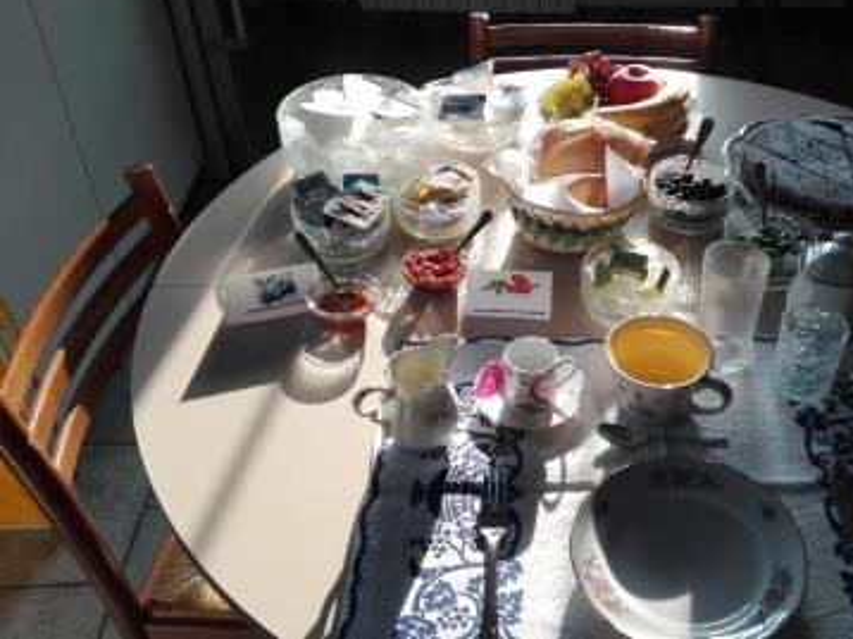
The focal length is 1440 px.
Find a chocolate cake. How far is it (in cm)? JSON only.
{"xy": [827, 165], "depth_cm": 166.4}
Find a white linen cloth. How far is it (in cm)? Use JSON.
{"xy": [570, 463], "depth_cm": 134.6}
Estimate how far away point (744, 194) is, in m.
1.65
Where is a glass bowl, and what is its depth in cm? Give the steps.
Location: (349, 125)
Edge pixels: (277, 129), (420, 118)
Size in pixels = sqrt((420 - 277)^2 + (129 - 118)^2) = 143 px
Actual size ≈ 16.7 cm
Depth = focal length * actual size / size in pixels = 1440 * 16.7 / 143 = 168.2 cm
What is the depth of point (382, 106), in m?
1.71
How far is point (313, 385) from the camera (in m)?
1.41
